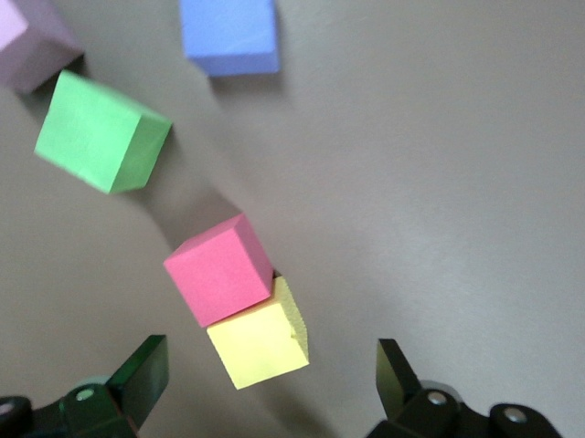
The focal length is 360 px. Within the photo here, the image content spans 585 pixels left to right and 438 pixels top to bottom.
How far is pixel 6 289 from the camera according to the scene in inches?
12.89

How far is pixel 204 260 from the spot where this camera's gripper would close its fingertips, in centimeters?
11.6

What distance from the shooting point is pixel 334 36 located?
280mm

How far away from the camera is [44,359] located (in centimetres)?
34.3

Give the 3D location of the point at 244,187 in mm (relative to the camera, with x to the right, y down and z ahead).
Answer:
(-44, -31, 306)

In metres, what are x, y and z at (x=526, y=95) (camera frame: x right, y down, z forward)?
(0.190, -0.105, 0.288)

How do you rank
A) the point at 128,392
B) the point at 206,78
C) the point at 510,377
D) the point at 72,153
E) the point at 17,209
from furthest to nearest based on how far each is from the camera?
the point at 510,377
the point at 17,209
the point at 206,78
the point at 72,153
the point at 128,392

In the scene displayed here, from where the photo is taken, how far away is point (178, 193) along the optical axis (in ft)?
1.010

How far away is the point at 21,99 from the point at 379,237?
325 mm

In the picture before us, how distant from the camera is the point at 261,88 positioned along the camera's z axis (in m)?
0.289

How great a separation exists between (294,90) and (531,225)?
239 mm

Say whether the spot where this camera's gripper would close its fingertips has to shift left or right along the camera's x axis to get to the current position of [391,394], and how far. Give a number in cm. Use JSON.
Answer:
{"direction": "right", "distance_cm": 4.5}

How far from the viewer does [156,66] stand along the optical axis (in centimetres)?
28.6

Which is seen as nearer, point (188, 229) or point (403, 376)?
point (403, 376)

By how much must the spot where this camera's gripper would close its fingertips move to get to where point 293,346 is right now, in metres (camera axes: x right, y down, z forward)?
(0.009, 0.034, 0.111)

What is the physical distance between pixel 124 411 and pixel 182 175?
0.221 m

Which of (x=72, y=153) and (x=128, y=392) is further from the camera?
(x=72, y=153)

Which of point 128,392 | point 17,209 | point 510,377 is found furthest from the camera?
point 510,377

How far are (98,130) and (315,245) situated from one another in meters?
0.190

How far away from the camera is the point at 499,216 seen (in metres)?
0.310

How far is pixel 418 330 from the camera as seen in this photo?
0.335 metres

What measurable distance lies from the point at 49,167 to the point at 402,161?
0.304m

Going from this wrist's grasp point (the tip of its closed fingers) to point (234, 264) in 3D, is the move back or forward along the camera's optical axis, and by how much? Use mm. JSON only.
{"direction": "forward", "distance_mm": 96}

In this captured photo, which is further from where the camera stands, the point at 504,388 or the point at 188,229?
the point at 504,388

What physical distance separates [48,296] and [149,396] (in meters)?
0.264

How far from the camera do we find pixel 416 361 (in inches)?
13.46

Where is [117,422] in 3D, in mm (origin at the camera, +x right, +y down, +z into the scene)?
(-43, 49, 85)
